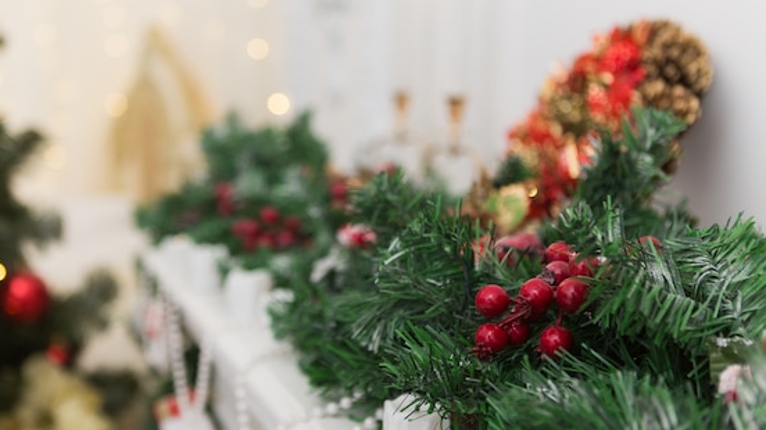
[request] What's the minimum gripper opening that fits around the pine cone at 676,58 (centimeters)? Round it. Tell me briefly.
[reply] The pine cone at 676,58 is roughly 6 centimeters across.
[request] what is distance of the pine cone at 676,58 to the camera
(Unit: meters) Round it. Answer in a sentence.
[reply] The pine cone at 676,58 appears at a camera distance of 1.24 meters.
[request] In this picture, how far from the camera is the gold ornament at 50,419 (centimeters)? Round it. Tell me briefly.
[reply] The depth of the gold ornament at 50,419 is 208 centimeters.
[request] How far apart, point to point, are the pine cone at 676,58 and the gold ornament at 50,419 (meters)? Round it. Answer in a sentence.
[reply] The distance of the pine cone at 676,58 from the gold ornament at 50,419 is about 1.22 meters.
